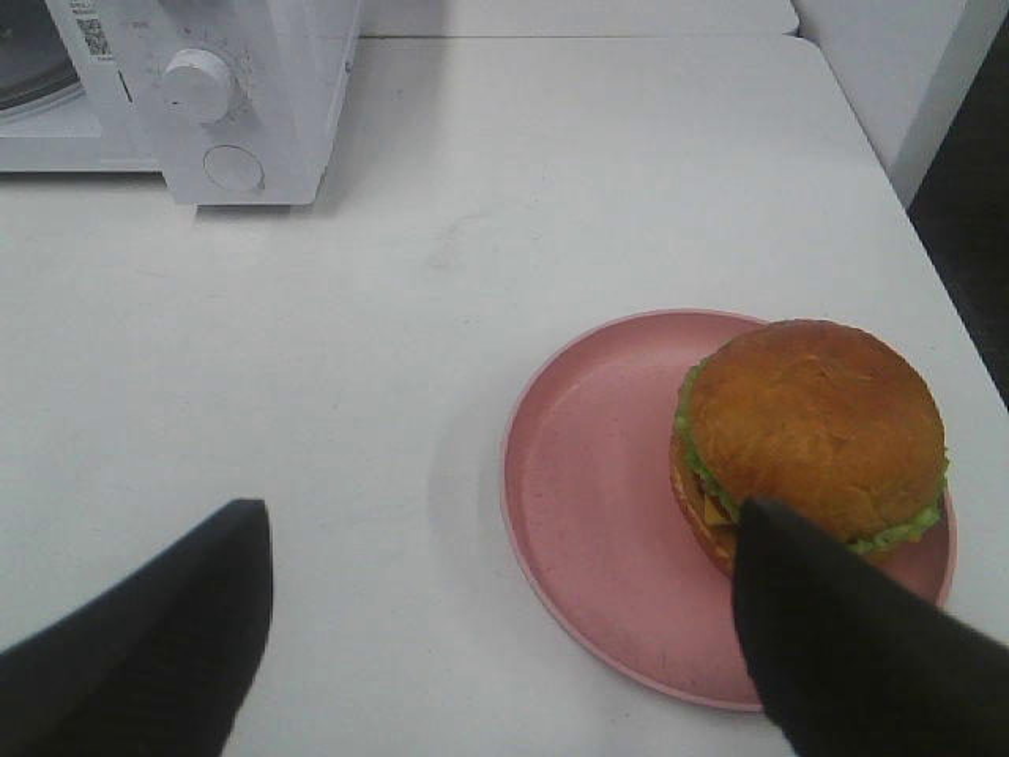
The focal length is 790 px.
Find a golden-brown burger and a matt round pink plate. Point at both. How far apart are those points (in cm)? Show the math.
Golden-brown burger: pixel (811, 432), depth: about 29.8 cm
Matt round pink plate: pixel (591, 507), depth: about 38.0 cm
Offset in the image plane: about 8.6 cm
Depth offset = 38.0 - 29.8 = 8.2 cm
Distance = sqrt(offset in the image plane^2 + depth offset^2) = sqrt(8.6^2 + 8.2^2) = 11.9 cm
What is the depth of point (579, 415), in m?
0.41
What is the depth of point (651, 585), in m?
0.35
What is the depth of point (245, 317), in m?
0.47
